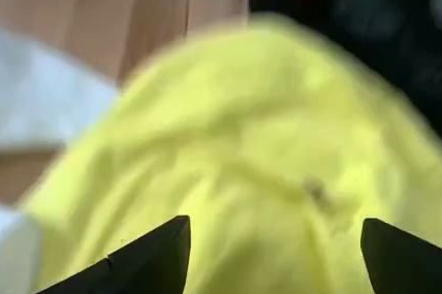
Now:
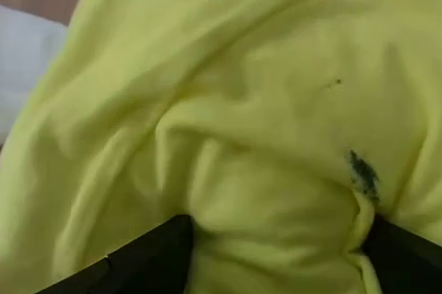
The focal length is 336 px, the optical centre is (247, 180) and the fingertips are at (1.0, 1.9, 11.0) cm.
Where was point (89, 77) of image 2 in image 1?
[145, 118]
